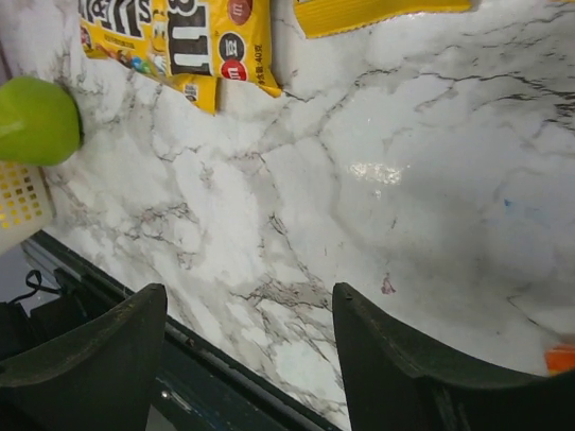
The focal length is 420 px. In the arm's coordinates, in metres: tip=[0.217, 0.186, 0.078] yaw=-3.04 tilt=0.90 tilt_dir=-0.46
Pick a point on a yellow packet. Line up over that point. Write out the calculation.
Yellow packet: pixel (329, 6)
Spot straight below the gripper: (356, 237)
Gap right in the image ≈ -0.012 m
Gap up in the image ≈ 0.093 m
Image right, in the arm's axes = (cos(yaw), sin(yaw)) = (cos(-3.04), sin(-3.04)) = (-0.995, -0.101)
Image up, in the arm's axes = (-sin(yaw), cos(yaw)) = (0.101, -0.995)
Move = gap right * image right + gap up * image up = -0.012 * (-0.995, -0.101) + 0.093 * (0.101, -0.995) = (0.021, -0.091) m
Target = tip + move = (0.217, 0.186) + (0.021, -0.091) = (0.238, 0.095) m
Length of the move = sqrt(0.021^2 + (-0.091)^2) = 0.093 m
Lined up to begin with (within 0.02 m)? 0.093 >= 0.02, so no
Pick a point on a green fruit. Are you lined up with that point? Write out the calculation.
Green fruit: pixel (27, 123)
Spot straight below the gripper: (356, 237)
Gap right in the image ≈ -0.280 m
Gap up in the image ≈ 0.025 m
Image right, in the arm's axes = (cos(yaw), sin(yaw)) = (cos(-3.04), sin(-3.04)) = (-0.995, -0.101)
Image up, in the arm's axes = (-sin(yaw), cos(yaw)) = (0.101, -0.995)
Move = gap right * image right + gap up * image up = -0.280 * (-0.995, -0.101) + 0.025 * (0.101, -0.995) = (0.281, 0.003) m
Target = tip + move = (0.217, 0.186) + (0.281, 0.003) = (0.498, 0.189) m
Length of the move = sqrt(0.281^2 + 0.003^2) = 0.281 m
Lined up (within 0.02 m)? 0.281 >= 0.02, so no
